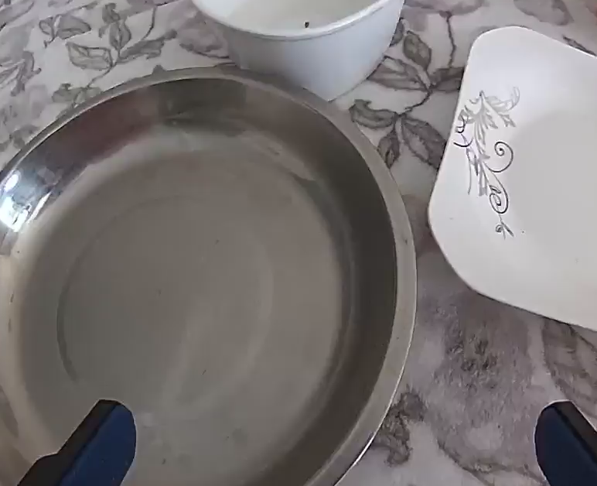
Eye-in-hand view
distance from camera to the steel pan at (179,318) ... 21 cm.
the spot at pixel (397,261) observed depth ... 17 cm.
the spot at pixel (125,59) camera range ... 31 cm.
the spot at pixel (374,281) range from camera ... 19 cm.
